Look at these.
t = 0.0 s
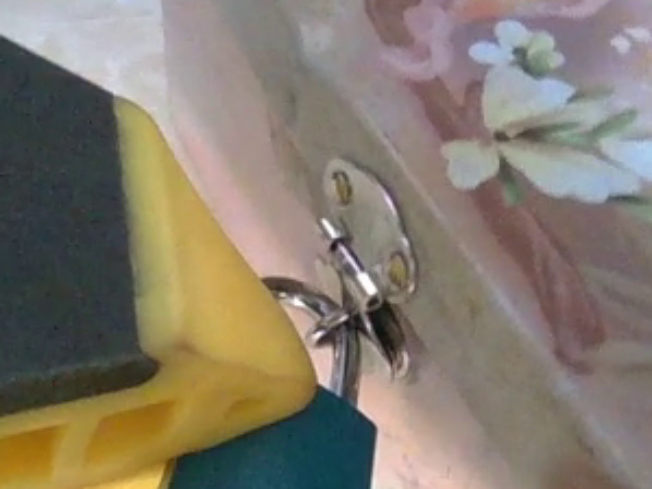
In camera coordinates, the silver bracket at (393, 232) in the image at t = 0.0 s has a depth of 11.6cm.
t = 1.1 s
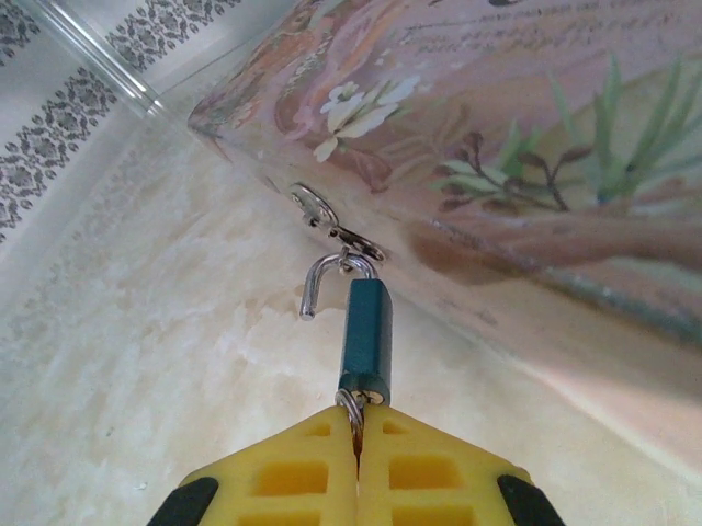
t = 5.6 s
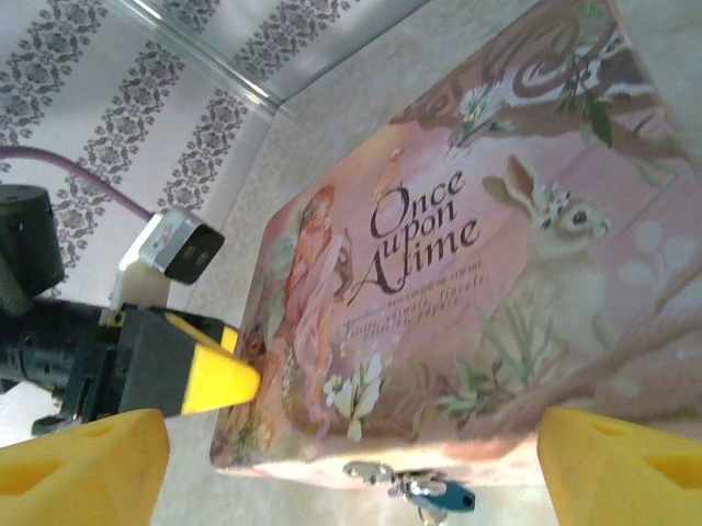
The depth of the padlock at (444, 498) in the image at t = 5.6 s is 19.1cm.
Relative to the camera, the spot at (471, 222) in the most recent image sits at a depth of 15.9cm.
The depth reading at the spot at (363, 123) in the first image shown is 11.7cm.
